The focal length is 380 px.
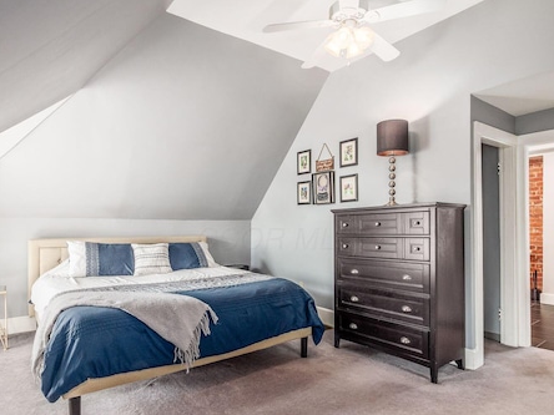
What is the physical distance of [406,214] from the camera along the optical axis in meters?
2.99

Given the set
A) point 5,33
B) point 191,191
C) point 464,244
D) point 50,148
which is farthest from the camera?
point 191,191

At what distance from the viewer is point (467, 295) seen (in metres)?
3.09

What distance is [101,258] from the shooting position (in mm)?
3993

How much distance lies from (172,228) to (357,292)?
2.88m

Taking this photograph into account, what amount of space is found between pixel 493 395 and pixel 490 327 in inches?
57.8

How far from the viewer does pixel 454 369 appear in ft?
9.85

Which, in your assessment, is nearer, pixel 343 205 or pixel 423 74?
pixel 423 74

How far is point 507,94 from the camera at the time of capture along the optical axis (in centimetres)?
315

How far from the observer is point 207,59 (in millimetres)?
3572

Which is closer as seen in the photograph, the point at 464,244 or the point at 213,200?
the point at 464,244

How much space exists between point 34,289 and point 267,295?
237 cm

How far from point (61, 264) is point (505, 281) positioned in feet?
14.9

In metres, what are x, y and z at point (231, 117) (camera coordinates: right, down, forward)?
(-0.50, -0.97, 4.27)

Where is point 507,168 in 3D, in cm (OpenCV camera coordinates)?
(220, -36, 369)

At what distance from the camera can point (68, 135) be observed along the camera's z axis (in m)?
3.63

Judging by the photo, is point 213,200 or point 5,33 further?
point 213,200

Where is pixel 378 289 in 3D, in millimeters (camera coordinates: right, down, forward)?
(856, 702, 3163)

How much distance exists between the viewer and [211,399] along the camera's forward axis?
2471 mm

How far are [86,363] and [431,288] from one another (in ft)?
7.73

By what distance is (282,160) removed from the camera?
504 cm

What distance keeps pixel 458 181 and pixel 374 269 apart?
3.28 feet

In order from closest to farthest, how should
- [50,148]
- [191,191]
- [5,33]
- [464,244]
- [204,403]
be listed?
[5,33], [204,403], [464,244], [50,148], [191,191]
